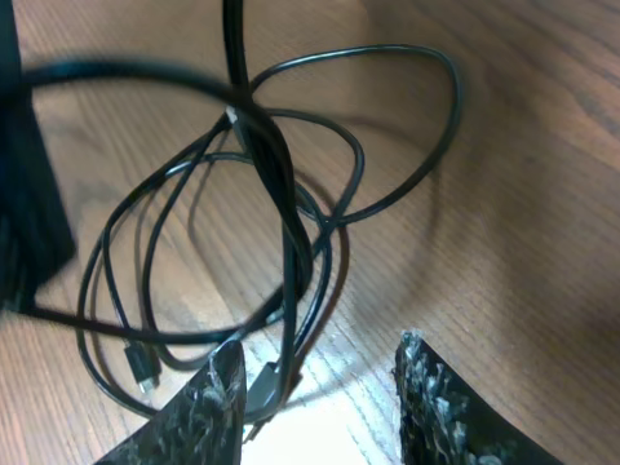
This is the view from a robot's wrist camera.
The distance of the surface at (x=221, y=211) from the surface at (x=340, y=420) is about 13.2 centimeters.
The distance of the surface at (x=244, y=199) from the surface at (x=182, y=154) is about 6.3 centimeters.
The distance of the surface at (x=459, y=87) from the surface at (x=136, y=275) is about 21.6 centimeters.
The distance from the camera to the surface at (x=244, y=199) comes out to 24.5 centimeters.
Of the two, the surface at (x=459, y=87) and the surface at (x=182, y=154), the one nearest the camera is the surface at (x=459, y=87).
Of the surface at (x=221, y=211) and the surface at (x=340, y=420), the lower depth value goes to the surface at (x=340, y=420).
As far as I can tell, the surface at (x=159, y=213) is 26.8 centimeters from the camera.
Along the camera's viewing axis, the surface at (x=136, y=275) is 26.2 centimeters out.
